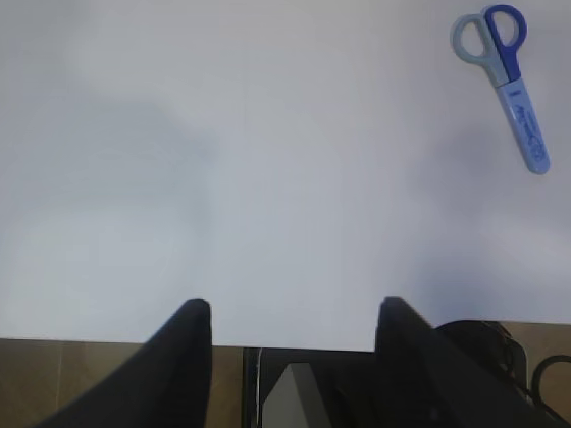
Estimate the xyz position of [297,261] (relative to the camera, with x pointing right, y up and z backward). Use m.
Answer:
(0.008, -0.033, -0.347)

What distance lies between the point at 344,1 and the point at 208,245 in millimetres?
195

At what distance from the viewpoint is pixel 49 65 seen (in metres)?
0.333

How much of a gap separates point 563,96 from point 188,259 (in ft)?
0.954

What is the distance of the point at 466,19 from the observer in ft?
1.161

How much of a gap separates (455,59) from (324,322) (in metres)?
0.207

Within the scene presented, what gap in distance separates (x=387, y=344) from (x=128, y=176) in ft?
0.878

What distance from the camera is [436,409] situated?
3.13 inches

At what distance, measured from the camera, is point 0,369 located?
1.057 metres

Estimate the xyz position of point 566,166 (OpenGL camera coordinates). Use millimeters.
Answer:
(201, 34, -363)

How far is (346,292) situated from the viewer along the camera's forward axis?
13.76 inches

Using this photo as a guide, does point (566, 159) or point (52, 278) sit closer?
point (52, 278)

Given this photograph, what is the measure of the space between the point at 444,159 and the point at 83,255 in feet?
0.840

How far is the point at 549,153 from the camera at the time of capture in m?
0.362

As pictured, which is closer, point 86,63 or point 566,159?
point 86,63

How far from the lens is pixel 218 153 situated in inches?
13.48

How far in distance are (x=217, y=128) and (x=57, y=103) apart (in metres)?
0.106

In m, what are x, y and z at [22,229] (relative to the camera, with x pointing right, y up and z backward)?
(-0.172, -0.010, -0.332)

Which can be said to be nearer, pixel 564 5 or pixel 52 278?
pixel 52 278

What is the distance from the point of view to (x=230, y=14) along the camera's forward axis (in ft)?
1.127

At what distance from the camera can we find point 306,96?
348 millimetres
